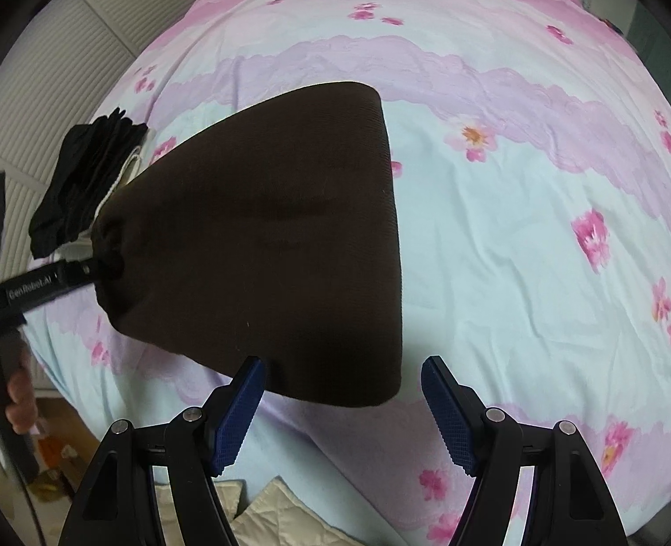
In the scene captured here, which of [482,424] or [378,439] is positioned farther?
[378,439]

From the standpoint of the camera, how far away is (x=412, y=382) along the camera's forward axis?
7.93 inches

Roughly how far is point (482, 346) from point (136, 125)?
59.4 cm

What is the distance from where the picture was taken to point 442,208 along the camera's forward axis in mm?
223

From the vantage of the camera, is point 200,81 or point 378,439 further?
point 200,81

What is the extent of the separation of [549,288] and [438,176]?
0.145 metres

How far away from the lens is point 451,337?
0.201 metres

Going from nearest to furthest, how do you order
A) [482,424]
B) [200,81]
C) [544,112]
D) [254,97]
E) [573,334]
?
[482,424] < [573,334] < [544,112] < [254,97] < [200,81]

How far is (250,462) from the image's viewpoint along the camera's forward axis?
199 millimetres

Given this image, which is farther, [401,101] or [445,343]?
[401,101]

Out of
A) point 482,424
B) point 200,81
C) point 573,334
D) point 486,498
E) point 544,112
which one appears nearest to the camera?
point 486,498

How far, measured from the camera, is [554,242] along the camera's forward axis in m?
0.198

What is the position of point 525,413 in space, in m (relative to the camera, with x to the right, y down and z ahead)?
(0.160, 0.116, 0.168)

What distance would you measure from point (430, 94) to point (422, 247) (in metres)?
0.185

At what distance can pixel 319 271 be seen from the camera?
0.451 ft

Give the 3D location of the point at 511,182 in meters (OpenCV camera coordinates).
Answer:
(0.171, -0.091, 0.218)

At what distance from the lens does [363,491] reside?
0.182m

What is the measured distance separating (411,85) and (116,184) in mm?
466

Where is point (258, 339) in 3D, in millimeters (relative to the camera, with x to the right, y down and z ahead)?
(-45, 39, 153)

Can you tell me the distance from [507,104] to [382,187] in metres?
0.261

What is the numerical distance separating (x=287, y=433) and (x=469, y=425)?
0.194 m

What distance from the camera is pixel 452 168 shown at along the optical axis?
0.750 ft

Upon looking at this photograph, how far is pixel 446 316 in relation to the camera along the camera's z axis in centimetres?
20.6
